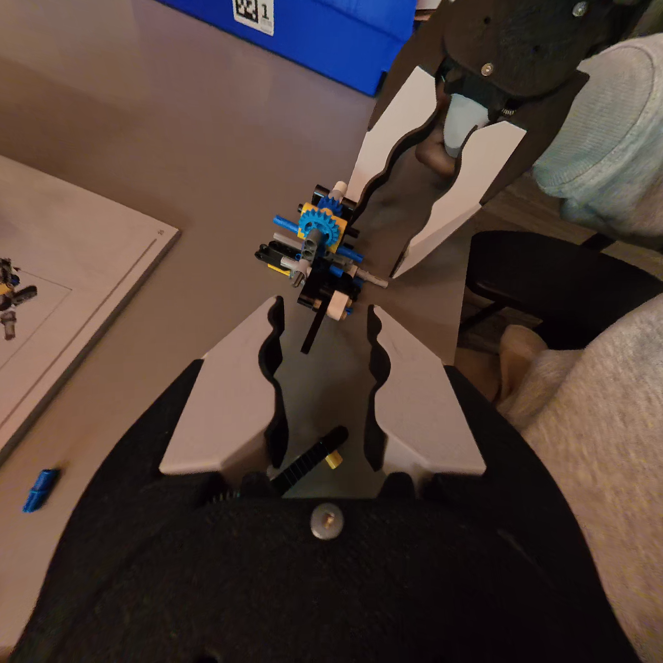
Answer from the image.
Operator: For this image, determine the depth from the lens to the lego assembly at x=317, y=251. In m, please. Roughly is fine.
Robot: 0.15 meters
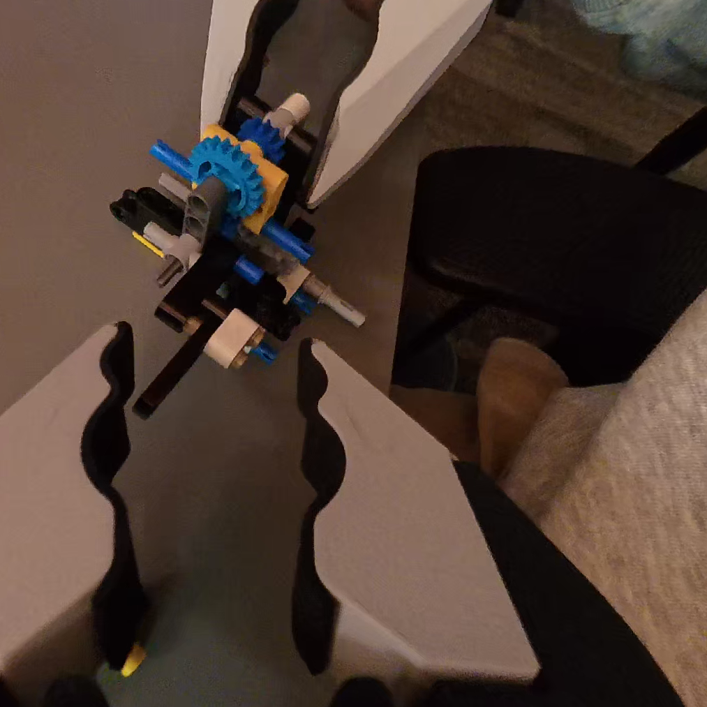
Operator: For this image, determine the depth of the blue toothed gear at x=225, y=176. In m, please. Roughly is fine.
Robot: 0.14 meters
